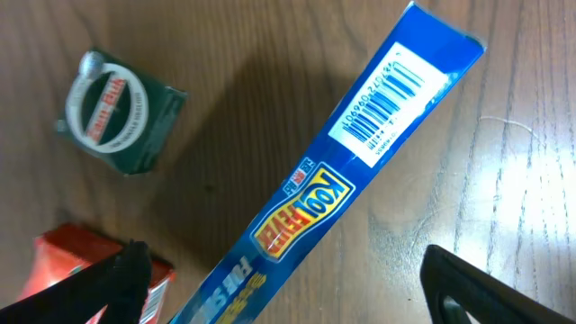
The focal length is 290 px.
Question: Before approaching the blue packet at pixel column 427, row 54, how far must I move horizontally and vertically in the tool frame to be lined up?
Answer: 4.1 cm to the right, 6.4 cm up

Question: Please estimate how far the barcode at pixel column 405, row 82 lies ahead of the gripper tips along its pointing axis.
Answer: 1.5 cm

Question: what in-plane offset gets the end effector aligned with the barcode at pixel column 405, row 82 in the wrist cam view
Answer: 3.5 cm to the right, 5.7 cm up

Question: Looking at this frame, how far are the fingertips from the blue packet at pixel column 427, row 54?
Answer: 7.8 cm

